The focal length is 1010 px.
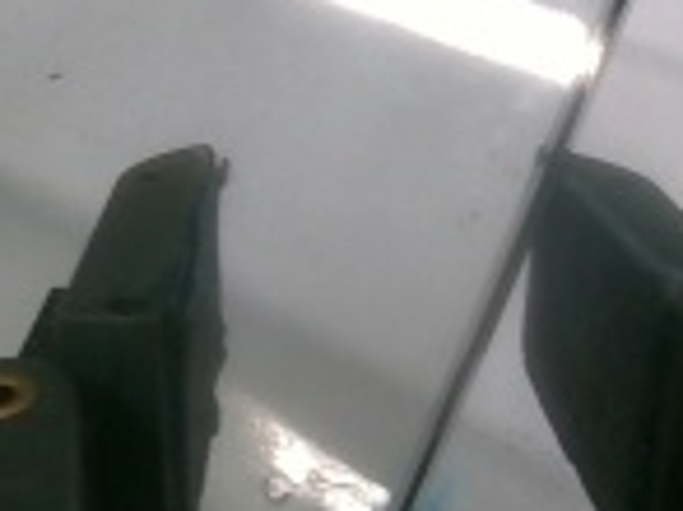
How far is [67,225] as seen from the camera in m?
0.201

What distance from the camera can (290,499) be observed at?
16.0 centimetres

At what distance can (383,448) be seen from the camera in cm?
16.4

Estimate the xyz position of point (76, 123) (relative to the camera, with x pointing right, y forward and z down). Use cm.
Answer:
(-5.9, 22.0, -2.9)

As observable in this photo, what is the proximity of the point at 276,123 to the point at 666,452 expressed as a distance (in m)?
0.148

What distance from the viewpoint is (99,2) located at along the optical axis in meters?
0.246

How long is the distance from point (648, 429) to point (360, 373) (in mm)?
99

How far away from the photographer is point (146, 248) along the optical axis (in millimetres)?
84

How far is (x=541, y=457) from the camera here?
0.160 metres

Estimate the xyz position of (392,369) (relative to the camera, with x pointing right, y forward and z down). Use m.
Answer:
(0.008, 0.173, 0.019)

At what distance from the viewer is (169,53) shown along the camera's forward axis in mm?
231

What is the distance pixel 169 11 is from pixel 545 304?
0.169 metres

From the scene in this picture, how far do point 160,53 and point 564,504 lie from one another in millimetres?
137

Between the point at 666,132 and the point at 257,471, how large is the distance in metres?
0.103

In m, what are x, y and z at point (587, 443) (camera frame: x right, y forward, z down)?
(0.021, 0.087, 0.016)

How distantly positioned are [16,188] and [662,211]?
156mm

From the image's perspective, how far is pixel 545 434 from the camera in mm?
162

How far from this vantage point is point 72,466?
0.210ft
